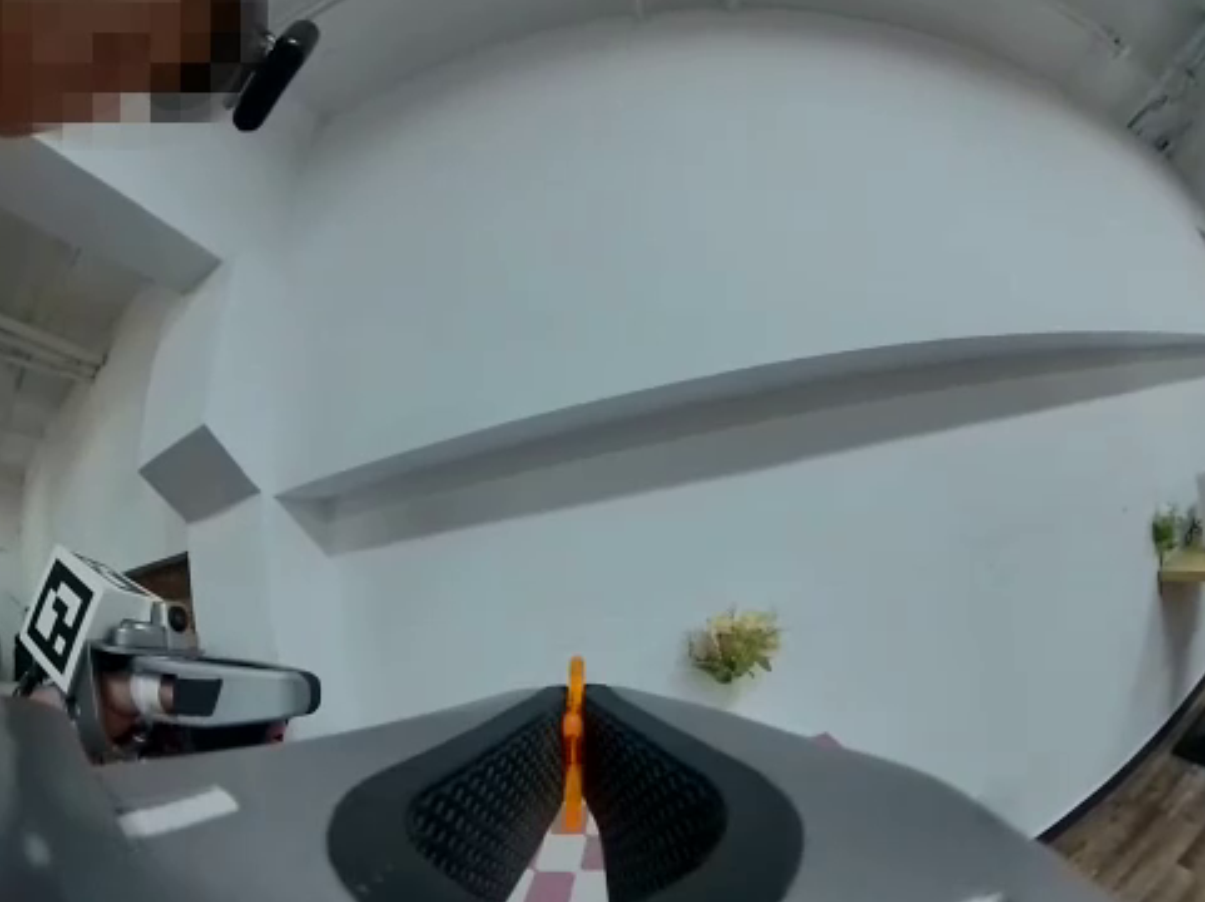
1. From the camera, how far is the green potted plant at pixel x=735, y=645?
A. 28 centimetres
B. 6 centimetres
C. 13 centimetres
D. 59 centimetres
D
